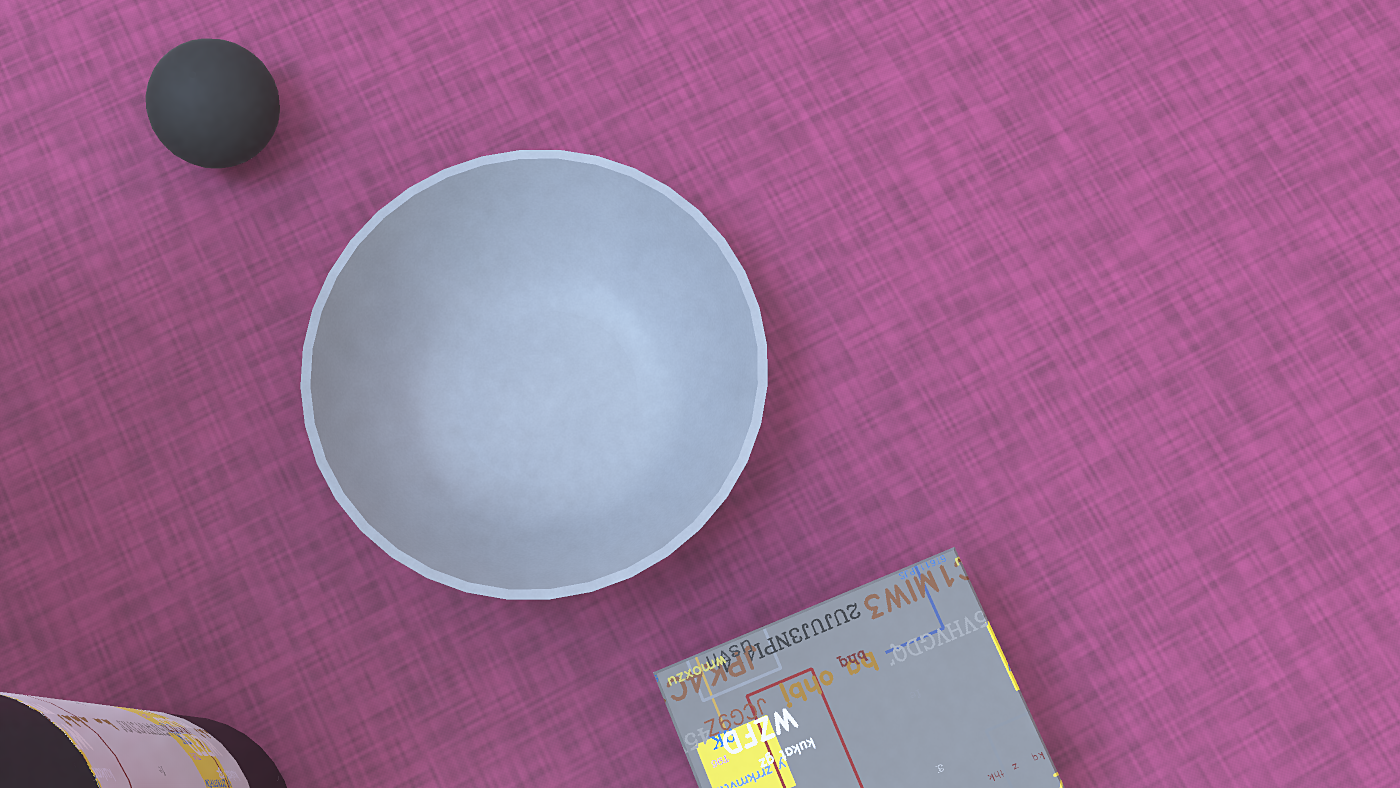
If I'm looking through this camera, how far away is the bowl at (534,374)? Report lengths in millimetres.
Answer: 497 millimeters.
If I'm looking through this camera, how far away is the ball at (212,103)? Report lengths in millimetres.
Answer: 482 millimeters.
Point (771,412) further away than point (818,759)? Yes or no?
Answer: Yes.
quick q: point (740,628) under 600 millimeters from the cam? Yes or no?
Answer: Yes.
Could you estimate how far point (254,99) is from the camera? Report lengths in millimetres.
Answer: 490 millimeters.
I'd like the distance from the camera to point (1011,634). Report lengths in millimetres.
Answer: 479 millimeters.
